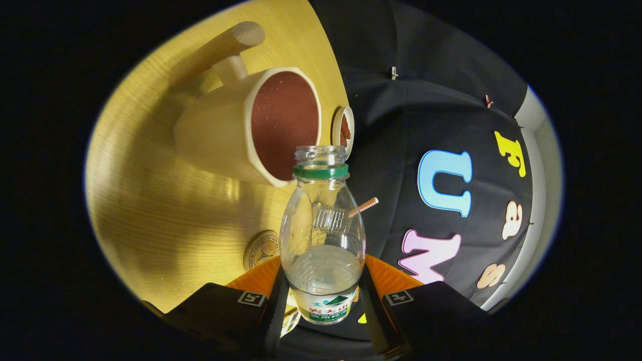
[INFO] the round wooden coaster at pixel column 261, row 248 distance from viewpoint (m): 0.268
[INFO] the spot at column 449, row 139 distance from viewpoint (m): 0.599
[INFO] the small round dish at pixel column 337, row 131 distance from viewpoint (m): 0.488
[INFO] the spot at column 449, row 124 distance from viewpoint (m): 0.613
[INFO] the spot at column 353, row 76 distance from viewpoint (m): 0.741
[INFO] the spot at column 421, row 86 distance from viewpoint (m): 0.645
